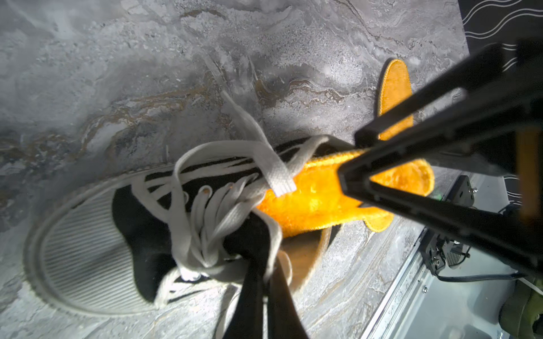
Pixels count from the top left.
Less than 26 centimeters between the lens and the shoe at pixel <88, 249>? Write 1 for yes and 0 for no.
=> 1
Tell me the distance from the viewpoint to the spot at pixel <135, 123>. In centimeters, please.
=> 14.3 centimeters
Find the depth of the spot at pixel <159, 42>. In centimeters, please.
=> 14.8 centimeters
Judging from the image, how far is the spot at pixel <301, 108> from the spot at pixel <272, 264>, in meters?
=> 0.163 meters
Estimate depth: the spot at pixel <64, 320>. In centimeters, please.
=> 12.8 centimeters
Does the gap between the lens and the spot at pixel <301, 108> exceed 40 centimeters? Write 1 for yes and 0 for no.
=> 0
